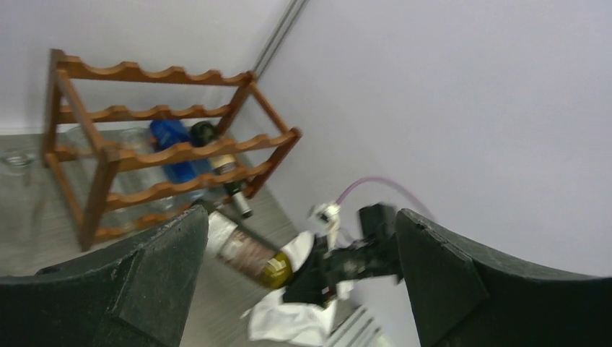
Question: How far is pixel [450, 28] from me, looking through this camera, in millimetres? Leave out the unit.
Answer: 641

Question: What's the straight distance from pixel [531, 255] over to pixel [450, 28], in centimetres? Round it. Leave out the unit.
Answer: 49

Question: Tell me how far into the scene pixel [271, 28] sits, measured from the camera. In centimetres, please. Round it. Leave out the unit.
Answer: 87

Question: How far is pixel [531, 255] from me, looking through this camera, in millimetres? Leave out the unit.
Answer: 619

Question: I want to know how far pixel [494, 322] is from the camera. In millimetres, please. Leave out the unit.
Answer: 71

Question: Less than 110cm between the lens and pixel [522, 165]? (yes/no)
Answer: yes

